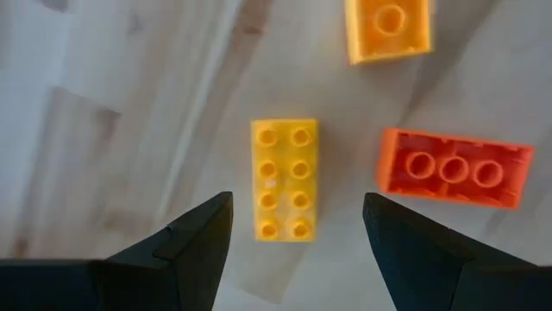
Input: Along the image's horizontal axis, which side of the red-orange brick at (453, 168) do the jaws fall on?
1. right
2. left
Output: 2.
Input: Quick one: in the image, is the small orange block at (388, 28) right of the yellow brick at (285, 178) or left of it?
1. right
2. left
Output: 1.
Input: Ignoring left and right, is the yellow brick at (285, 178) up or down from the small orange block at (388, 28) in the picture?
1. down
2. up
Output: 1.
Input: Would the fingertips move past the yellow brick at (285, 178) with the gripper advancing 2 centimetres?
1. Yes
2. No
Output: 2.
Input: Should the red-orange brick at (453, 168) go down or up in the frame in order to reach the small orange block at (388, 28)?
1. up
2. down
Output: 1.
